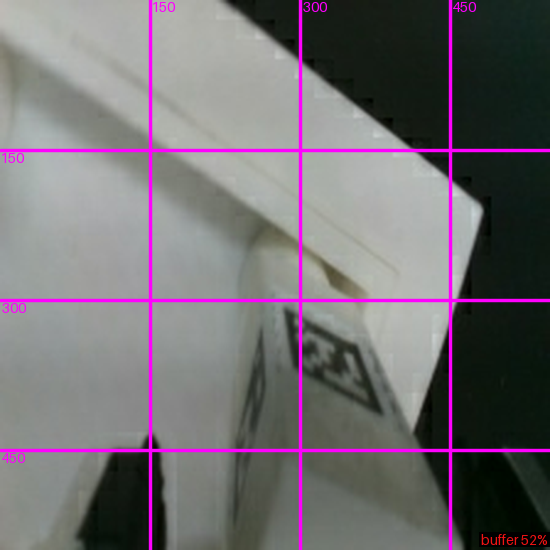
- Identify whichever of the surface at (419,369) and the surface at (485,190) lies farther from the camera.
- The surface at (485,190).
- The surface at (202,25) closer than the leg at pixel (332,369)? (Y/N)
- N.
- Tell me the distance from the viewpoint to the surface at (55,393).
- 0.148 m.
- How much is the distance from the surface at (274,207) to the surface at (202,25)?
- 0.034 m.
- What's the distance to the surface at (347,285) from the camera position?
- 0.122 m.
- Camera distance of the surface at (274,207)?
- 0.114 m.
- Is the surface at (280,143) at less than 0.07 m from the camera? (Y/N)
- N.
